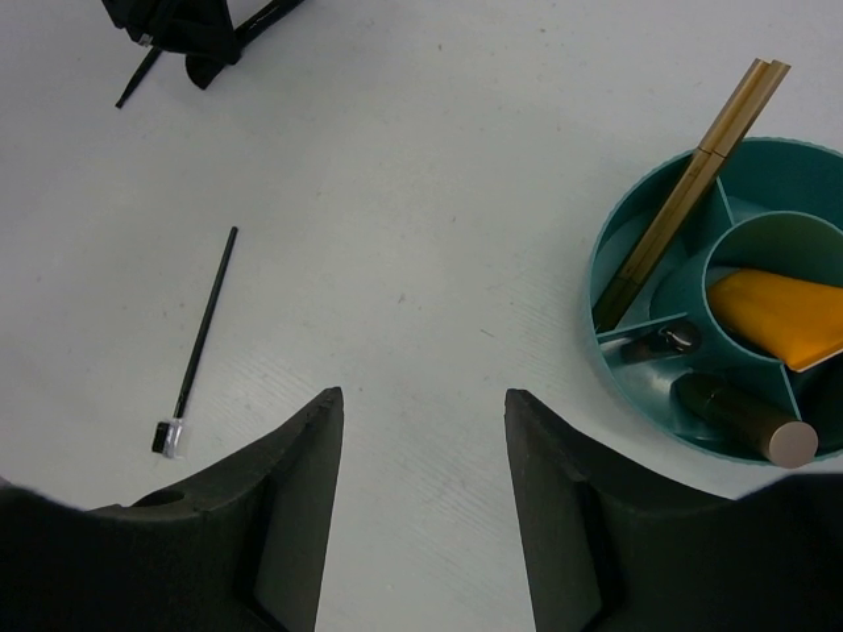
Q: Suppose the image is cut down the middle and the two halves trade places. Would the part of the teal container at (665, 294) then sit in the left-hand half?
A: yes
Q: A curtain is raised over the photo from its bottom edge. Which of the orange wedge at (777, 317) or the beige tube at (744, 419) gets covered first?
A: the beige tube
